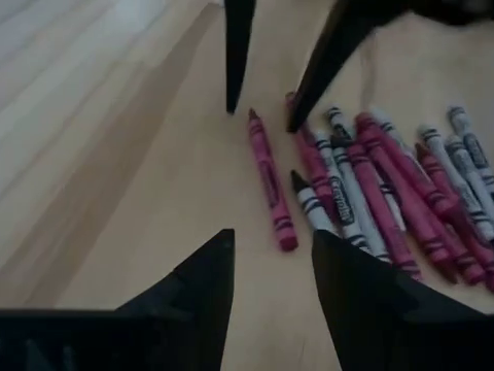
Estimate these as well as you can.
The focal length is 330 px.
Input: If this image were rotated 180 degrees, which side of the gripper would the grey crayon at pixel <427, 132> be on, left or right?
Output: Left.
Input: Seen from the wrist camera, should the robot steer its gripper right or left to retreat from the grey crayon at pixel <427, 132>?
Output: Left.
